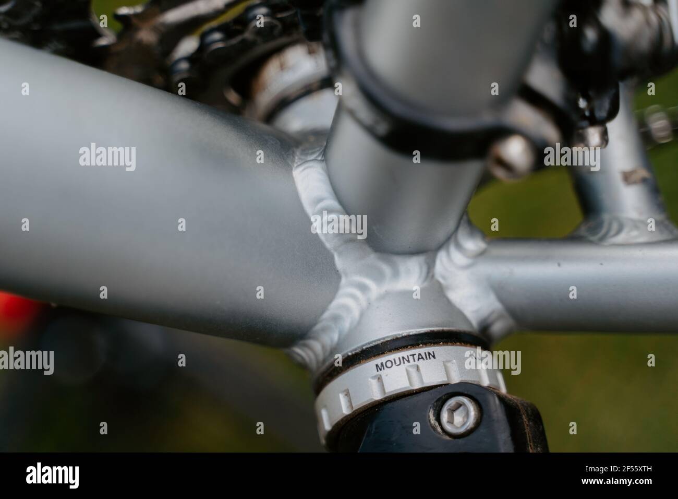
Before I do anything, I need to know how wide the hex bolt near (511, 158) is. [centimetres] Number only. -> 1.0
